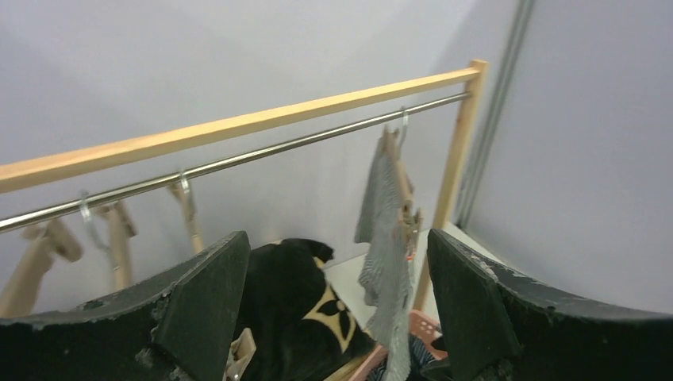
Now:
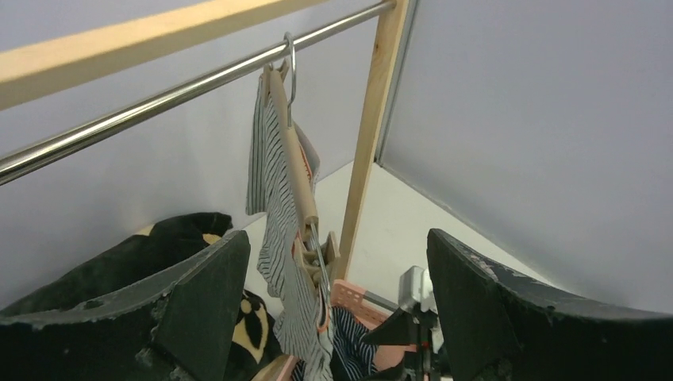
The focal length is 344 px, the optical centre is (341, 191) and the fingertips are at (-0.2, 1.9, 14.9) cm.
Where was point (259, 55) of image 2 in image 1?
[382, 116]
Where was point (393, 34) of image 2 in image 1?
[470, 110]
